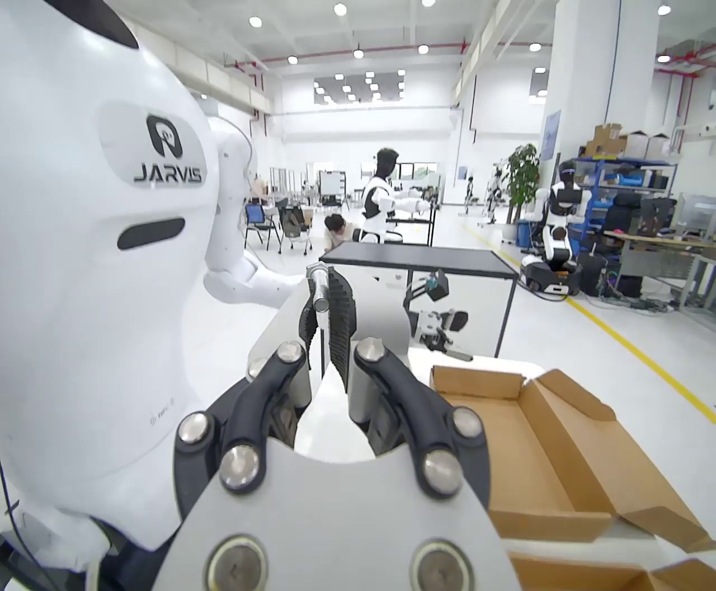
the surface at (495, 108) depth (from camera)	5.7 metres
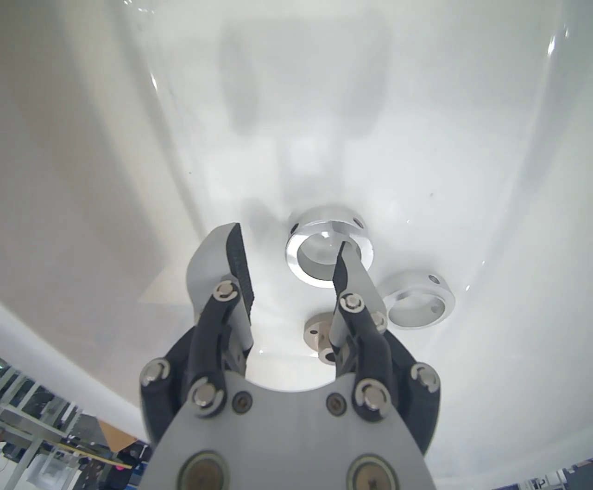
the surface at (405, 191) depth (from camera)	0.1 metres
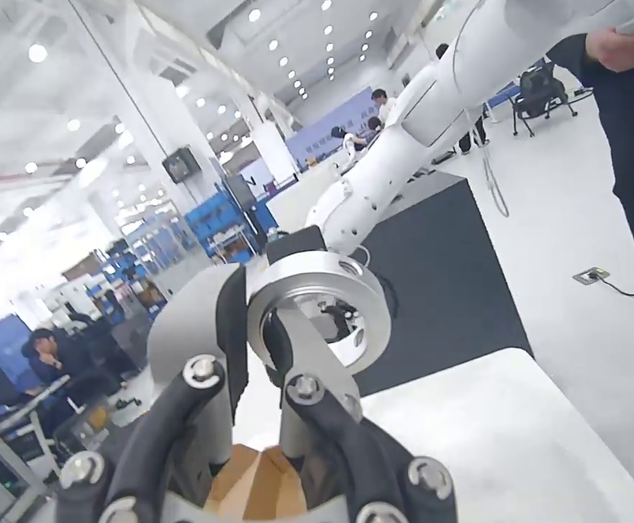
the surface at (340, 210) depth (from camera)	0.5 metres
